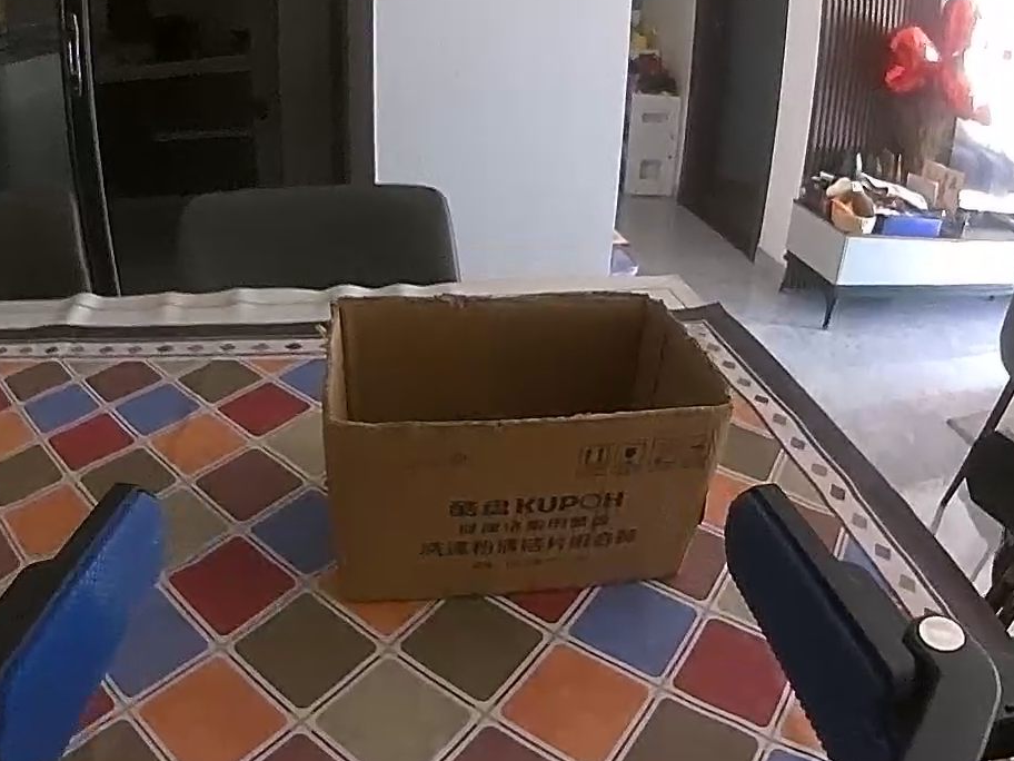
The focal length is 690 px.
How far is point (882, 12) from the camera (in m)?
2.15
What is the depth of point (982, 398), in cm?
184.9
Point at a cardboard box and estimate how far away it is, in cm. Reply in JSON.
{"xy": [505, 444], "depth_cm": 35.4}
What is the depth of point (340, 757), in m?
0.31
